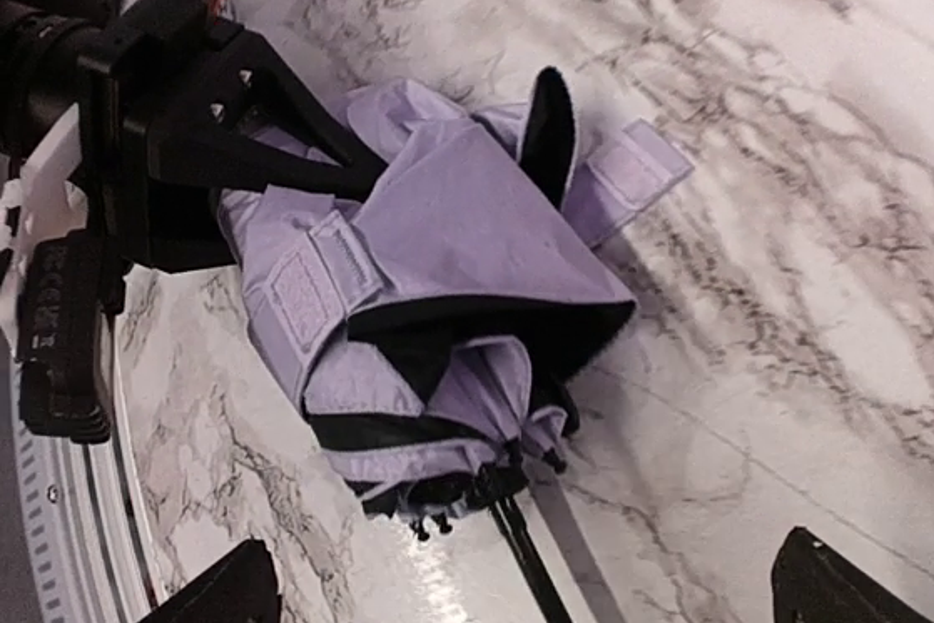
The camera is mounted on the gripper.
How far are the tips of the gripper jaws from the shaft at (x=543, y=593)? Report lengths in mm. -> Around 75 millimeters.
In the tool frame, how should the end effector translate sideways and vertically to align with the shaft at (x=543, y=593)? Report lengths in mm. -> Right 6 millimeters, down 64 millimeters.
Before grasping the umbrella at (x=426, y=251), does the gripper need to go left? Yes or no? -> Yes.
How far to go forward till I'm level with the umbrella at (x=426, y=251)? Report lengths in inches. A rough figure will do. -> Around 3 inches.
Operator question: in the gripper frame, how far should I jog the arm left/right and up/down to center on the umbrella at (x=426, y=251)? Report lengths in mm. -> Left 25 millimeters, up 33 millimeters.
